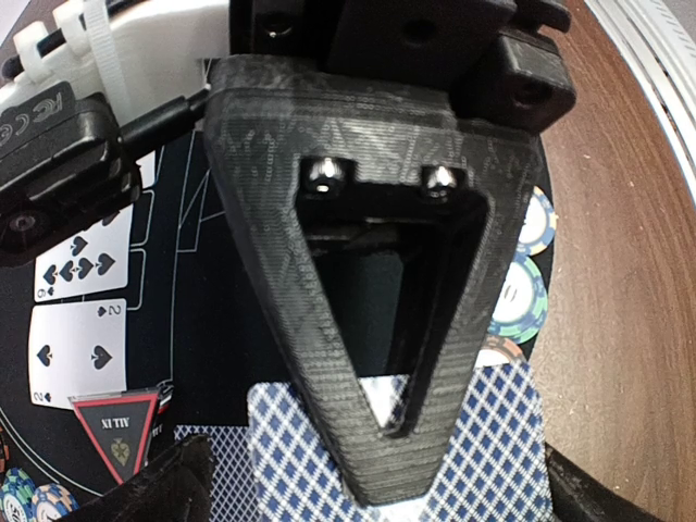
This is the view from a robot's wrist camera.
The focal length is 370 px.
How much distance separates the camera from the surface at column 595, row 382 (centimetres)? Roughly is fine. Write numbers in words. fifteen centimetres
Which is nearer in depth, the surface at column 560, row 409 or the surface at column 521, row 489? the surface at column 521, row 489
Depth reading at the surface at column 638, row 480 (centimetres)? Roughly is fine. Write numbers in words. thirteen centimetres
